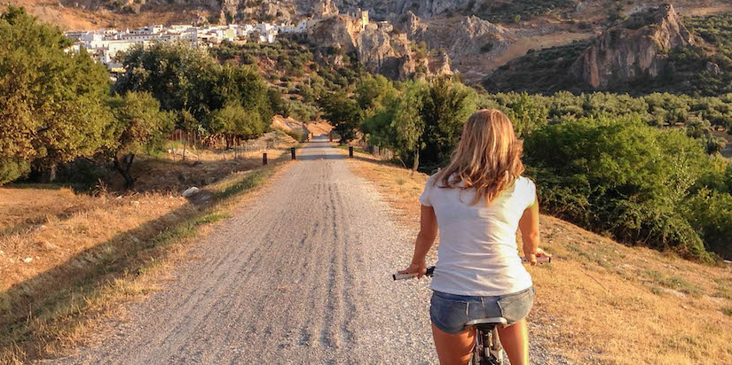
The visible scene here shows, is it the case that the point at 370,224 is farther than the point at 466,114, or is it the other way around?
the point at 466,114

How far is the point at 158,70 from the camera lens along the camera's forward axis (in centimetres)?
5194

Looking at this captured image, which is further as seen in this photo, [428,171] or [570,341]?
[428,171]

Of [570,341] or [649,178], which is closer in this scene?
[570,341]

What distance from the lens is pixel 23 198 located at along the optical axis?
31101mm

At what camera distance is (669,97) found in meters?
74.0

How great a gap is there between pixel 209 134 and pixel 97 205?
29.8 meters

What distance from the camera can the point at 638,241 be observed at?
2934 centimetres

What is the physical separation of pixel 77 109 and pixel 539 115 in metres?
27.5

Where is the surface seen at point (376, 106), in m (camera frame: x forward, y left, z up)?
(60.89, -0.79, 7.32)

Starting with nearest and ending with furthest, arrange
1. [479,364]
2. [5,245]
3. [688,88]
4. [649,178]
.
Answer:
[479,364] → [5,245] → [649,178] → [688,88]

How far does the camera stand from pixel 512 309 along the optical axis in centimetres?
321

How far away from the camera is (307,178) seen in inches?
1072

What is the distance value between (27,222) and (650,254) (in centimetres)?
2266

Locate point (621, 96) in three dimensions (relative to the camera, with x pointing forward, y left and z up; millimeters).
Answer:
(78745, -29656, 10212)

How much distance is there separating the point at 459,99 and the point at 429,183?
36518 mm

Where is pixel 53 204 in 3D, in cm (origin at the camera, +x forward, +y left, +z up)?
(2786, 1487, -104)

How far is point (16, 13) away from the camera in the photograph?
2415 centimetres

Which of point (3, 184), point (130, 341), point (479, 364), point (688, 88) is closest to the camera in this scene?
point (479, 364)

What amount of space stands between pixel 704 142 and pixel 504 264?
175 feet

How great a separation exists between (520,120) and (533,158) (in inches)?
183

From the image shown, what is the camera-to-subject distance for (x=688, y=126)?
58.5 meters

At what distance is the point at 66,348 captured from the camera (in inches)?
241
